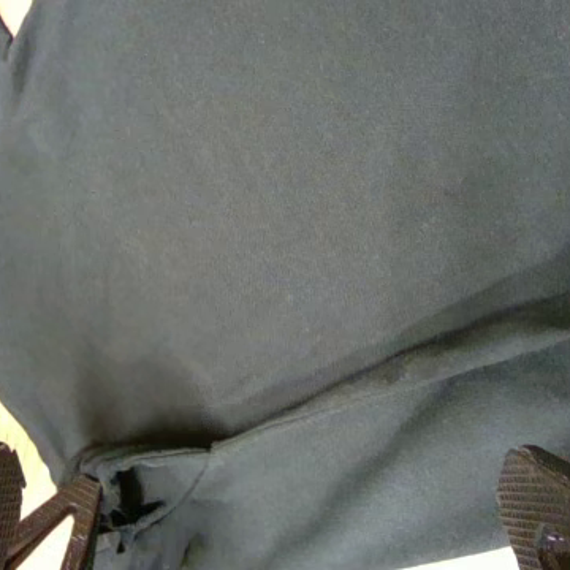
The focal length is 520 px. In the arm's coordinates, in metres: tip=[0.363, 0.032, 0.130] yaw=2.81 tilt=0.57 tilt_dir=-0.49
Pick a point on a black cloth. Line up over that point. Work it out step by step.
Black cloth: at (347, 239)
Going straight down, the gripper lands at: (448, 271)
Error right in the picture ~ -0.046 m
Error up in the picture ~ 0.007 m
Picture right, in the arm's axes = (cos(yaw), sin(yaw)) = (cos(2.81), sin(2.81)) = (-0.946, 0.326)
Picture up, in the arm's axes = (-sin(yaw), cos(yaw)) = (-0.326, -0.946)
Move = error right * picture right + error up * picture up = -0.046 * (-0.946, 0.326) + 0.007 * (-0.326, -0.946) = (0.041, -0.022) m
New position = tip + move = (0.363, 0.032) + (0.041, -0.022) = (0.404, 0.010) m
Distance to move = sqrt(0.041**2 + (-0.022)**2) = 0.047 m
Lined up already (within 0.02 m)? 0.047 >= 0.02, so no
